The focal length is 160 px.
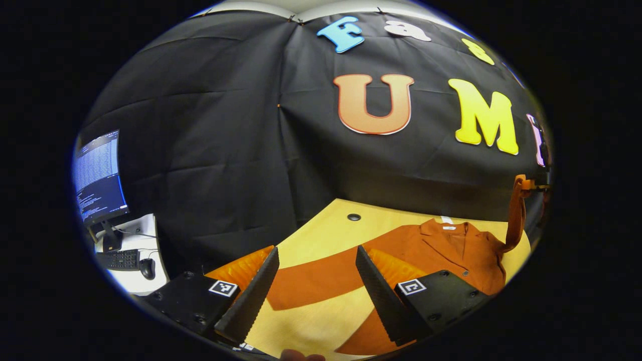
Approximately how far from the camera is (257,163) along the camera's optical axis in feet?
2.199

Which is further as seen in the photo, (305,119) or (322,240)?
(305,119)

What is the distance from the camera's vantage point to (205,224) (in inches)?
22.35

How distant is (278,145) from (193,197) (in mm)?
474

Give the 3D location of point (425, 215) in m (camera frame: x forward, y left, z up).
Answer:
(0.554, -0.444, -0.146)

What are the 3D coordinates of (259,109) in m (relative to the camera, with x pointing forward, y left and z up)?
(0.627, 0.275, 0.391)

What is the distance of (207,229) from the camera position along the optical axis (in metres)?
0.573

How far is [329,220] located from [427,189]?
0.399 m

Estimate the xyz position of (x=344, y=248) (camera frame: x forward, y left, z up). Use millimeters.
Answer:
(419, -72, -208)

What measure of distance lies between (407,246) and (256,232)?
2.138 feet

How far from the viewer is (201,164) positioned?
0.538m

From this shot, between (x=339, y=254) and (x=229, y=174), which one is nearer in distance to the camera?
(x=339, y=254)

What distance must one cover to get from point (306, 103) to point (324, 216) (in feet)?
1.819

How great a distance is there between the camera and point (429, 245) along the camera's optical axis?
0.373 metres

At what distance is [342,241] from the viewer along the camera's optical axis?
0.454 m

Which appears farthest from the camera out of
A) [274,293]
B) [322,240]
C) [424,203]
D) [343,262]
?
[424,203]

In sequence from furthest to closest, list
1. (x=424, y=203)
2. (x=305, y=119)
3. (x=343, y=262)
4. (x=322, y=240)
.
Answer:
(x=305, y=119), (x=424, y=203), (x=322, y=240), (x=343, y=262)

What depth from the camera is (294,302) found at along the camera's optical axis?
24.3cm

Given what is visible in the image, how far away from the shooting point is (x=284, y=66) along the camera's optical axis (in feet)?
1.993

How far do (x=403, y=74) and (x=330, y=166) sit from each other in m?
0.558

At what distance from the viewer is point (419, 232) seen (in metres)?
0.451

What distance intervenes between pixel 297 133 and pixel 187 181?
554mm

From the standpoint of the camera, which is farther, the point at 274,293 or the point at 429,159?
the point at 429,159
